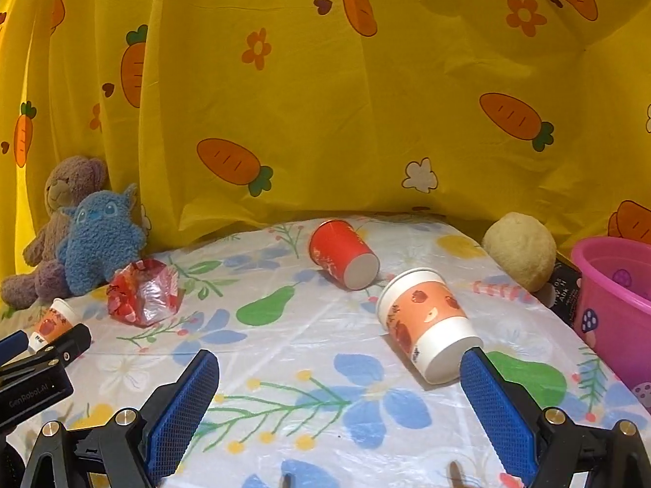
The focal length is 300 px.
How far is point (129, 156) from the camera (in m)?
0.485
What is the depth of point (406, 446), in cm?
17.8
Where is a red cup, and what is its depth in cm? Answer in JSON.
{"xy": [344, 254], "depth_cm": 36.1}
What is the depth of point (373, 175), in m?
0.481
